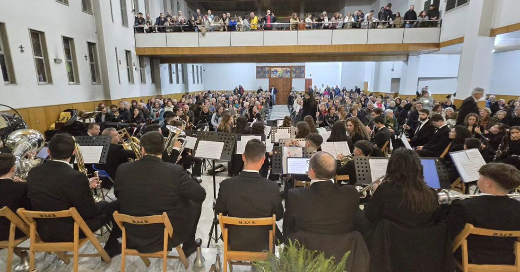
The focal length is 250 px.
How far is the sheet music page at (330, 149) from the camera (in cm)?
377.9
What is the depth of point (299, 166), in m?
2.947
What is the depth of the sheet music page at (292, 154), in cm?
338.5
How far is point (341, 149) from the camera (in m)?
3.783
